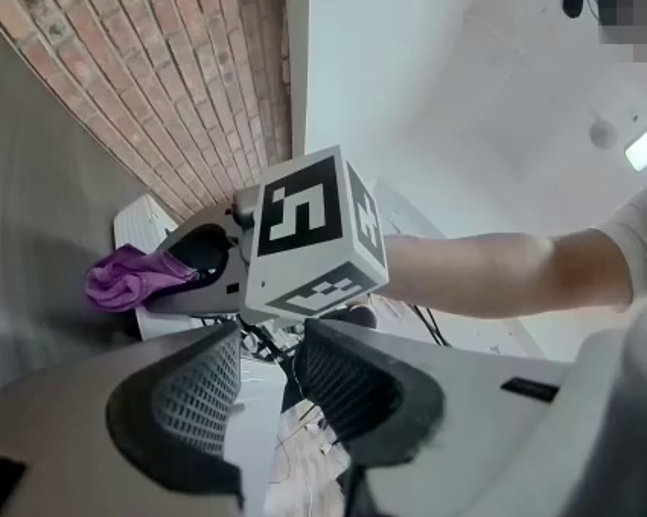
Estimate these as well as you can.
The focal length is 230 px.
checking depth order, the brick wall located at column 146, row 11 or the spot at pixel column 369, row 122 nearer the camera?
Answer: brick wall located at column 146, row 11
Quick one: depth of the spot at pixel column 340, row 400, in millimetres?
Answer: 96
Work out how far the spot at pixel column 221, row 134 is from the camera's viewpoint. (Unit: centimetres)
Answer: 72.7
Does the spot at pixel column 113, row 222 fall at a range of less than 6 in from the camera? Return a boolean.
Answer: false
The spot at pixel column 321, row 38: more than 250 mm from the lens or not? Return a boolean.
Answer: true
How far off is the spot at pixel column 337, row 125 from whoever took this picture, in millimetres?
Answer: 1057
